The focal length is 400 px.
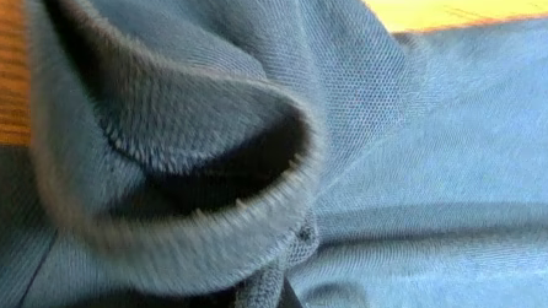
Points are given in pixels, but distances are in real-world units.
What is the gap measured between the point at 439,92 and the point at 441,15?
3.6 cm

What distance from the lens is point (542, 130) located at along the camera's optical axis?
0.636 ft

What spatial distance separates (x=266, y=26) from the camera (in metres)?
0.12

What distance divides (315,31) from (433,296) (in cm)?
11.2

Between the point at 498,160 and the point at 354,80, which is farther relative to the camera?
the point at 498,160

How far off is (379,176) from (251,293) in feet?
0.30

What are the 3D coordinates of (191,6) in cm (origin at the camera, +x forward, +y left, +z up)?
(12.2, 2.6, 4.6)

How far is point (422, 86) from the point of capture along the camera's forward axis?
0.507ft

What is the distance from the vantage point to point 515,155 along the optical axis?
18.7cm

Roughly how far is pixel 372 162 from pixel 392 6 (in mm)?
63

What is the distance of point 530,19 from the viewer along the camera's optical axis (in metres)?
0.19

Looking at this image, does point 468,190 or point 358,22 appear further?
point 468,190

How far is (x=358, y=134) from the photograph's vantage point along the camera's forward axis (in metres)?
0.14

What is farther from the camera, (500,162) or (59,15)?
(500,162)

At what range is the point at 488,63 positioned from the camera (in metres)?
0.18

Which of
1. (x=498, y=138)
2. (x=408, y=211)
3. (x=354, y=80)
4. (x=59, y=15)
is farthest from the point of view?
(x=498, y=138)

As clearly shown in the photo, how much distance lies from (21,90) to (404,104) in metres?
0.13

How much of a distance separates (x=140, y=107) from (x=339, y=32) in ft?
0.25

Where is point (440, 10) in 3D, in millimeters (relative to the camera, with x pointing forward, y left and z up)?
(170, -70, 61)

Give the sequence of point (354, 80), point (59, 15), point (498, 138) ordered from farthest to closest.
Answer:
point (498, 138)
point (354, 80)
point (59, 15)

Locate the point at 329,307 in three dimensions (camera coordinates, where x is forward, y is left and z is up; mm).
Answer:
(142, -19, -53)

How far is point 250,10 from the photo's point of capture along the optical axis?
0.409 feet

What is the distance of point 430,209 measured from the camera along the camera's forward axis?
0.549ft
